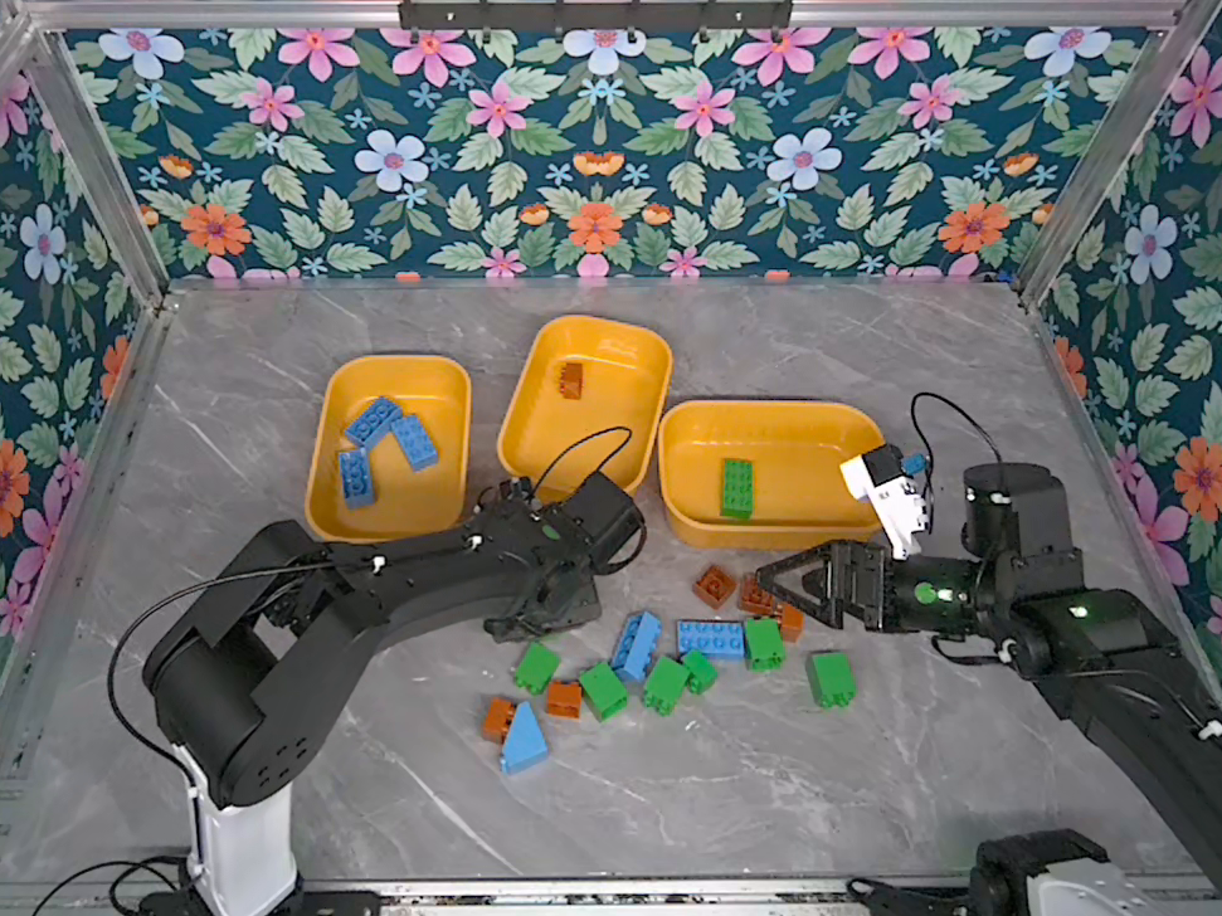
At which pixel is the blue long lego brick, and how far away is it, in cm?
(384, 412), 106.4 cm
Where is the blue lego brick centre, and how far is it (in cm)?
(637, 632), 89.0 cm
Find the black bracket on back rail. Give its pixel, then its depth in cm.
(628, 19), 93.3 cm
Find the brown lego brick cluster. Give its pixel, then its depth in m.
(714, 585), 0.938 m
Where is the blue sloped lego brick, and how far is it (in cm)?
(524, 748), 82.4 cm
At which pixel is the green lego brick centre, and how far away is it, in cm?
(763, 638), 89.5 cm
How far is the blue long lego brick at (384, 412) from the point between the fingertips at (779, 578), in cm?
49.4
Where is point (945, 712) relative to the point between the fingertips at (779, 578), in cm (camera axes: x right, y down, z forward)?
18.1, 14.9, 9.4
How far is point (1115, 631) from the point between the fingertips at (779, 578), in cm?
26.0
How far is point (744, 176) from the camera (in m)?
1.143
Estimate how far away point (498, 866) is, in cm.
79.4
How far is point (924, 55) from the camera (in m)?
1.007
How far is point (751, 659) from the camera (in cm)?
88.7
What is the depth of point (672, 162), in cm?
112.4
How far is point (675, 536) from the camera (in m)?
0.971
